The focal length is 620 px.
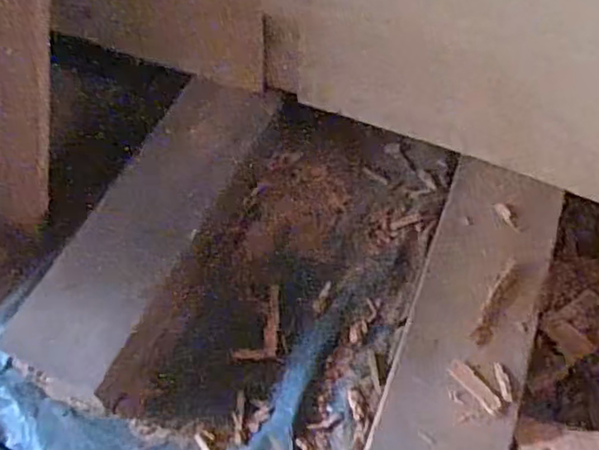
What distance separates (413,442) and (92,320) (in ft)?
1.061

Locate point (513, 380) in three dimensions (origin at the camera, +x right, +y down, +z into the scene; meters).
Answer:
(0.194, 0.142, 0.569)

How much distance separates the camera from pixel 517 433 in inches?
21.91

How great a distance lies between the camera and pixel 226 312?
651mm

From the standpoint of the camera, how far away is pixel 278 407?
61.5 centimetres

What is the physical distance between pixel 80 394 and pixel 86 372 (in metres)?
0.021

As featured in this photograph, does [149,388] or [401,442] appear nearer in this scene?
[401,442]

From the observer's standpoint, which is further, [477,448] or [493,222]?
[493,222]

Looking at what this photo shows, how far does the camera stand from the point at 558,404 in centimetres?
62.8

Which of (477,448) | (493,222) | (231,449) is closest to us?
(477,448)

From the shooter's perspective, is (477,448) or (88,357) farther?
(88,357)

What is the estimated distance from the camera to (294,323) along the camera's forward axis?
2.162 ft

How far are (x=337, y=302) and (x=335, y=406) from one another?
0.366ft

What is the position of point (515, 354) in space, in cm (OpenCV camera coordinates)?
(20.0, 12.0, 58.1)

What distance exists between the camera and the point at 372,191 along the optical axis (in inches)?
29.60

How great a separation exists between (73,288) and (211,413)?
0.185m

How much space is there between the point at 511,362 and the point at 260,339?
9.69 inches

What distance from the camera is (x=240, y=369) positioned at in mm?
634

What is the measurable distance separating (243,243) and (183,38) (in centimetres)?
26.1

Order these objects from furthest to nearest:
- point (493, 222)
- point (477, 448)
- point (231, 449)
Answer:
point (493, 222) → point (231, 449) → point (477, 448)

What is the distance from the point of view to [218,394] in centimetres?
62.1

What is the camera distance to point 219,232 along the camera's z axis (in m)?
0.699

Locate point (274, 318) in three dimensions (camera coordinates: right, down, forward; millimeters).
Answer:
(-26, 99, 659)
